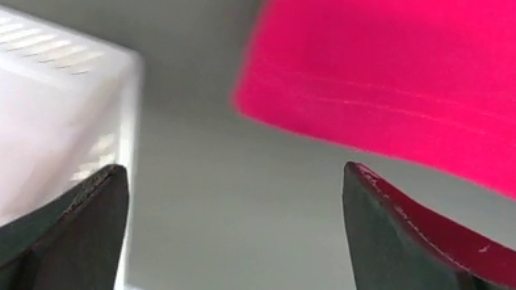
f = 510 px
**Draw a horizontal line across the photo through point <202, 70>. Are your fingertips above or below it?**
In the photo, the fingertips are below point <202, 70>.

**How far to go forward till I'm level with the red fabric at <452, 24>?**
The gripper's remaining advance to be level with the red fabric at <452, 24> is 0.9 in.

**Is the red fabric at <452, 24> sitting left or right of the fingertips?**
Horizontally, the red fabric at <452, 24> is offset from the gripper to the right.

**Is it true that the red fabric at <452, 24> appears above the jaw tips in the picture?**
Yes.

